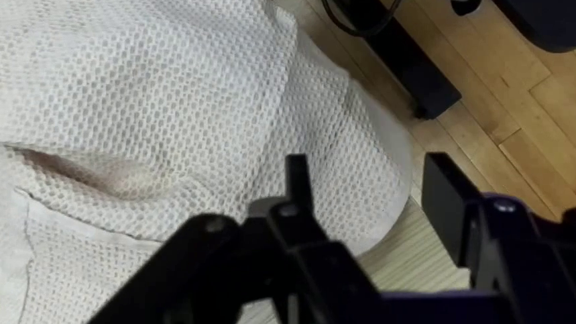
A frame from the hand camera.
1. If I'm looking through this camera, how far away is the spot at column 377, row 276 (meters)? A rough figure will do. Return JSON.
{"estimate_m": 0.31}
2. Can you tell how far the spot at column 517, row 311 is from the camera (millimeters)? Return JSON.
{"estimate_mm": 84}
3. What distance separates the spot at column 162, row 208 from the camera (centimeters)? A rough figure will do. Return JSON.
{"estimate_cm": 28}
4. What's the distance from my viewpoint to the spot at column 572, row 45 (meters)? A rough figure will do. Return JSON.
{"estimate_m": 0.24}
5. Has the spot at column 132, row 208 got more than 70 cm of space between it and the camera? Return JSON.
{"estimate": false}
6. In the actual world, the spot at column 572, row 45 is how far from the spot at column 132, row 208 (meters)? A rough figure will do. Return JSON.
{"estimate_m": 0.25}
